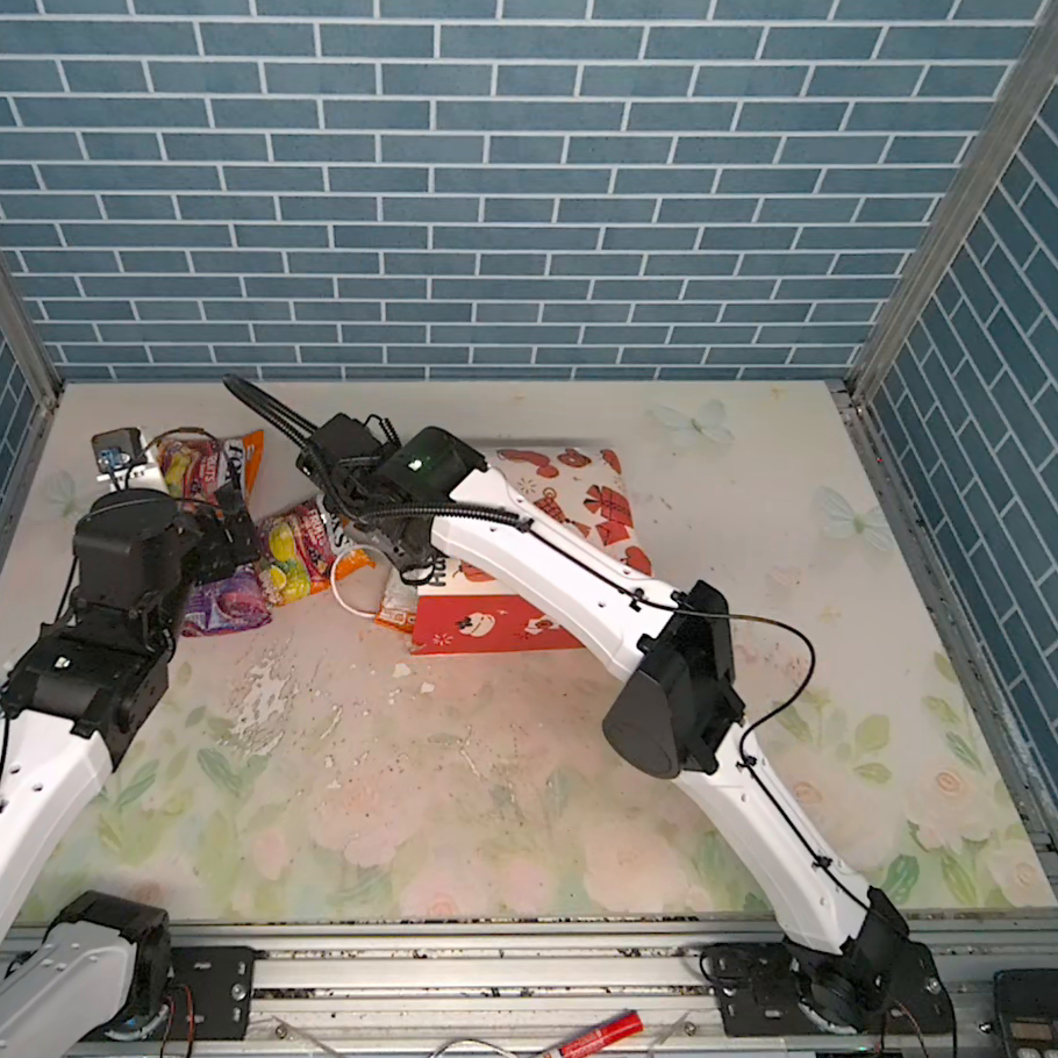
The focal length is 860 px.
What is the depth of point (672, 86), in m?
0.944
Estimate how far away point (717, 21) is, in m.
0.891
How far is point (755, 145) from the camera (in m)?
1.000
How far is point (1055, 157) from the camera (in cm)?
90.6
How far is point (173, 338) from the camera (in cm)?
123.5
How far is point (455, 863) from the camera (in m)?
0.828
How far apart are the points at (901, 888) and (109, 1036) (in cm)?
72.8
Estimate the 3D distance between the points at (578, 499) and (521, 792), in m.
0.310
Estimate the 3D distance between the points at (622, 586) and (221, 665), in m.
0.538
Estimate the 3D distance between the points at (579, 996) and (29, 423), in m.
1.030
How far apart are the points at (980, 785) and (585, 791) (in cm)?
41.2
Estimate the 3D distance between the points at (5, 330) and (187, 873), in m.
0.766
